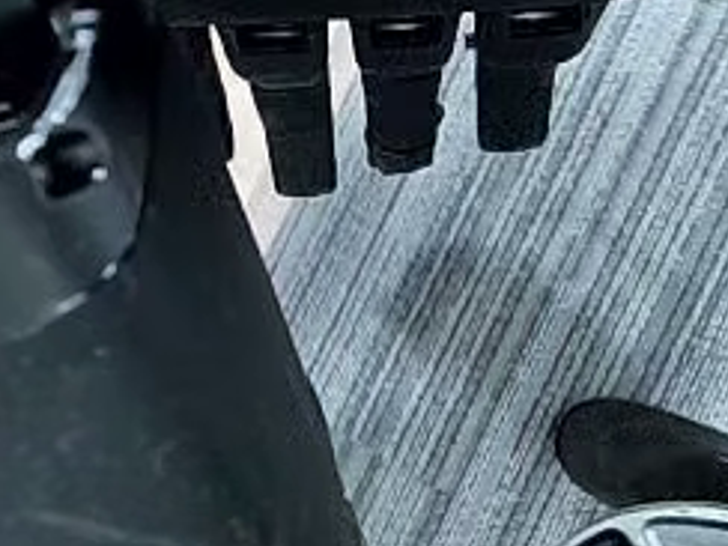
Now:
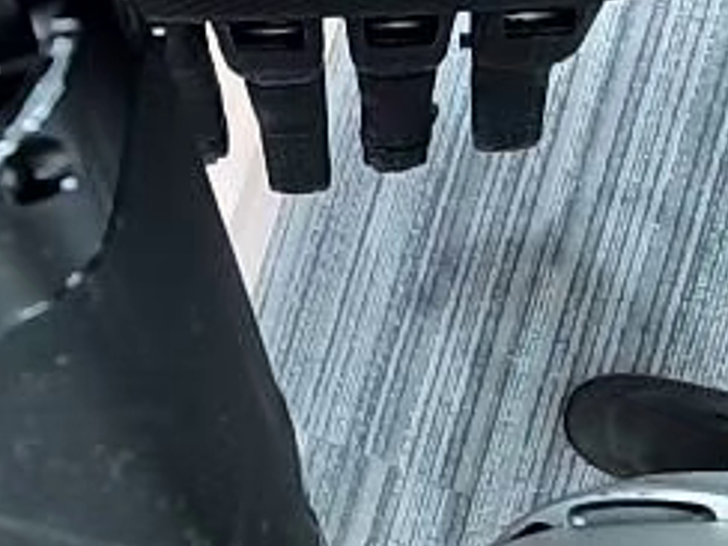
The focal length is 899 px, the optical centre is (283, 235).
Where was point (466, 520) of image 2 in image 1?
[443, 518]
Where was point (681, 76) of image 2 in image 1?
out of view
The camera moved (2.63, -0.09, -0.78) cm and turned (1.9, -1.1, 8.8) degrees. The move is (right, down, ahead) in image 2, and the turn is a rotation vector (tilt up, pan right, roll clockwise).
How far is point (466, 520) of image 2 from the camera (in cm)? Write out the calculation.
Same point in image 1: (443, 518)
Lens distortion: small
Without the rotation = (443, 518) rotated by (-1.9, 1.1, -8.8) degrees = (507, 523)
Parallax in x = 507 - 466 = 41 px
Pixels from centre = 507 - 283 = 224 px
Depth = (focal length * move right - pixels from centre * move ahead) / parallax = (899 * 2.63 - 224 * (-0.78)) / 41 = (2364.37 - (-174.72)) / 41 = 2539.09 / 41 = 61.9 cm
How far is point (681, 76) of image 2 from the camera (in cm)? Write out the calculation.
Same point in image 1: out of view, so can't triangulate
Estimated depth: about 61.2 cm
